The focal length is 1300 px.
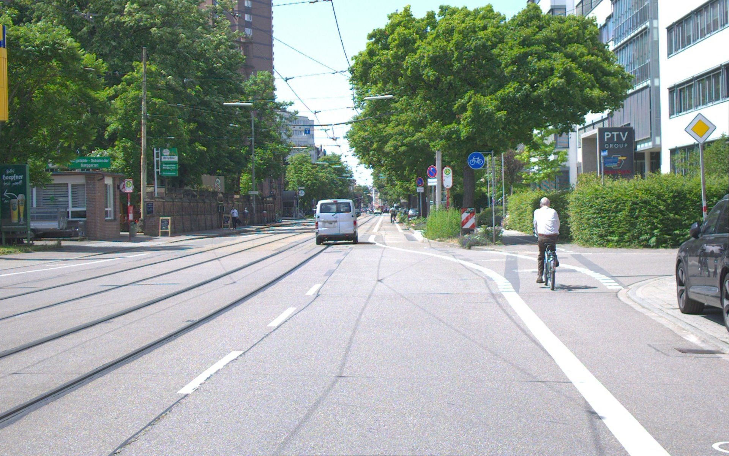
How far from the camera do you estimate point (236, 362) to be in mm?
12758

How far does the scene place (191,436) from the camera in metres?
8.75

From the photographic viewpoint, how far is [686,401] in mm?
10542

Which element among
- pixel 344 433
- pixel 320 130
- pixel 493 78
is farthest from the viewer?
pixel 320 130

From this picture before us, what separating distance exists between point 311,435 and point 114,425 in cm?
141

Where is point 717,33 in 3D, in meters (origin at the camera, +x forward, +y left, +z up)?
(58.74, -16.04, 8.51)

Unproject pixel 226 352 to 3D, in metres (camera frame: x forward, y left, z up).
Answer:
(13.57, 1.41, -1.34)

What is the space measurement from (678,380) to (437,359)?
2512 mm

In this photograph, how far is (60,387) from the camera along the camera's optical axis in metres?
11.2

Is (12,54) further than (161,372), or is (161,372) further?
(12,54)

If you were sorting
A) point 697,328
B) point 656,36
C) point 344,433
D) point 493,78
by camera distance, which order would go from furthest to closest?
1. point 656,36
2. point 493,78
3. point 697,328
4. point 344,433

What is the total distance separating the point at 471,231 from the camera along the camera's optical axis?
172 feet

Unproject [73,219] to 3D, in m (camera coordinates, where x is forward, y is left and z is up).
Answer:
(63.84, 14.17, 0.18)

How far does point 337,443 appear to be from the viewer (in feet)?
27.9

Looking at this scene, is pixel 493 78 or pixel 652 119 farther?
pixel 652 119

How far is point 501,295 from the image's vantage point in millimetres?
21904

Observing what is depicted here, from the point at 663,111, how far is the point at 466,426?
61735 mm

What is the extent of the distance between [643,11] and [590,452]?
68662mm

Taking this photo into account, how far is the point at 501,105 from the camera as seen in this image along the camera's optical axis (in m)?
44.6

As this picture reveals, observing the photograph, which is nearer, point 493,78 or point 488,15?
point 488,15

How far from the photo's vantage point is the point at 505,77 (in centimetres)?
4664

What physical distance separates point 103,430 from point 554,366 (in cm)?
537

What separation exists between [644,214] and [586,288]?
1546 centimetres
